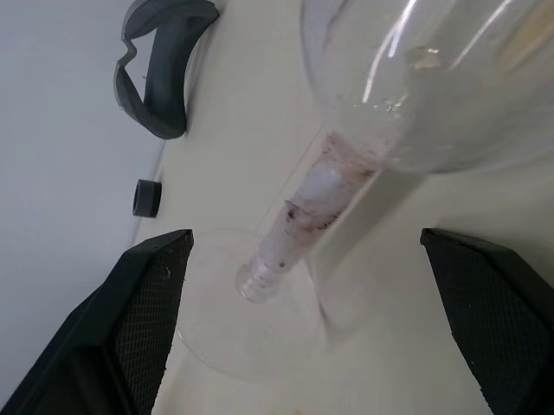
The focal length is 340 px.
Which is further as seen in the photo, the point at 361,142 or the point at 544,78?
the point at 361,142

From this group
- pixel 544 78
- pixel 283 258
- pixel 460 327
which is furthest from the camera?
pixel 283 258

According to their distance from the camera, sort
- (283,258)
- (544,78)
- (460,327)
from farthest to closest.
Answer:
(283,258) > (460,327) > (544,78)

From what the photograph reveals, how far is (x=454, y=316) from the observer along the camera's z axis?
0.082 m

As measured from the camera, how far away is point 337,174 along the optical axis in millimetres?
99

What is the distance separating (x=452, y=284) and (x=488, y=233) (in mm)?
19

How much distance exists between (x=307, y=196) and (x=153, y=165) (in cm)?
53.3

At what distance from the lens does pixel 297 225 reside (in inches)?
4.31

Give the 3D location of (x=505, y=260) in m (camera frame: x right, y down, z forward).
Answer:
(0.048, 0.011, 0.069)

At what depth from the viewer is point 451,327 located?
0.084 m

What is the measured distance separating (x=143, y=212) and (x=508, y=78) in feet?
1.637

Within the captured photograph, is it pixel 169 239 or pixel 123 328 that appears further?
pixel 169 239

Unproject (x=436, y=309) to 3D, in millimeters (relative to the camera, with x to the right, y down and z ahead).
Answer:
(44, 27, 91)

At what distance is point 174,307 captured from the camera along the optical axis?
0.084 metres

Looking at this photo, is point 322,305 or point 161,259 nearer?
point 161,259

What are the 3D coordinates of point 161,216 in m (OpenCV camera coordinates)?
(-0.169, 0.012, 0.516)

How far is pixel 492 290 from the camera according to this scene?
0.070 meters

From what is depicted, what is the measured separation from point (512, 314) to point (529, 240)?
0.093 feet

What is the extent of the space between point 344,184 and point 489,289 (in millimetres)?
43

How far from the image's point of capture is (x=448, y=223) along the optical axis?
0.095 meters

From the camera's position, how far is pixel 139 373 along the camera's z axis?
6.3 cm

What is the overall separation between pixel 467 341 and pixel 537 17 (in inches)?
2.61

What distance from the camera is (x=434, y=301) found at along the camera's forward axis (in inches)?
3.61
